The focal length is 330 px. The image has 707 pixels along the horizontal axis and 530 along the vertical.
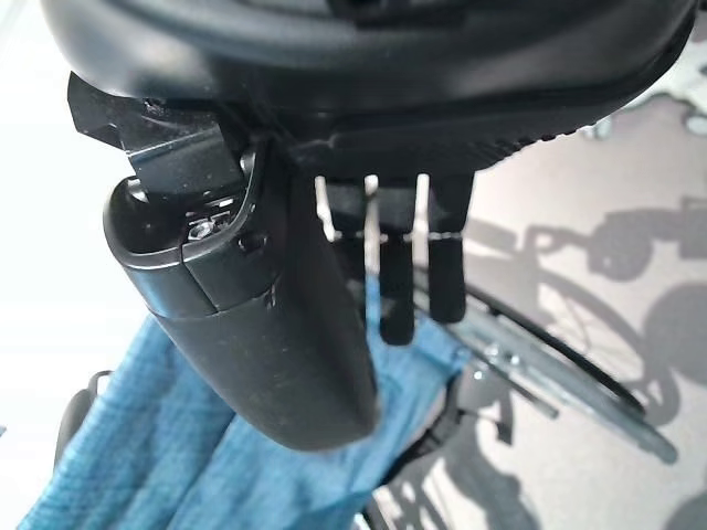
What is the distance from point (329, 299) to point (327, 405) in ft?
0.093

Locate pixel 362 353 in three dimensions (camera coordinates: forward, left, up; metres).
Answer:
(0.089, -0.003, -0.021)

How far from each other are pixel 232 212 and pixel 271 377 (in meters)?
0.037

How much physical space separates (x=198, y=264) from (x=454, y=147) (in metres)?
0.052

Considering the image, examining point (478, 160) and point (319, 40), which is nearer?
point (319, 40)

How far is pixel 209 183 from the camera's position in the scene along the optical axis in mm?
57

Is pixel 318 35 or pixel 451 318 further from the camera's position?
pixel 451 318

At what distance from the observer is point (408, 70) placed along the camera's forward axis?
0.148 feet

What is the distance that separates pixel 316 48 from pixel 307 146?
19mm

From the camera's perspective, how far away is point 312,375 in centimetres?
7.7

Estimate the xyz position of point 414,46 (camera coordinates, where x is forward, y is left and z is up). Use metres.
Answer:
(0.042, -0.008, 0.030)

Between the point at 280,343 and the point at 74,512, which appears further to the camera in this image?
the point at 74,512

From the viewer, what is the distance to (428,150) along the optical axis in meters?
0.065

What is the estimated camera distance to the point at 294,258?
6.5cm

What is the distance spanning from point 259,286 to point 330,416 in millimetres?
44

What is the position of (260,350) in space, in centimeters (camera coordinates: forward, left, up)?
(6.9, 1.9, -1.5)

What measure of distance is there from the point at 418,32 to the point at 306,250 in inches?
1.61

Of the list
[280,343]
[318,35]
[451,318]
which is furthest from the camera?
[451,318]

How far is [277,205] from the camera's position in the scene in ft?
0.198

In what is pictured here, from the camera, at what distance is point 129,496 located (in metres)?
0.202

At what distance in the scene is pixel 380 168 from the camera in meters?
0.071

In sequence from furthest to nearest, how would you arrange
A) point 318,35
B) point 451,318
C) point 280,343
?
point 451,318 > point 280,343 > point 318,35

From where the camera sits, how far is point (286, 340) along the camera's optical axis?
2.72 inches
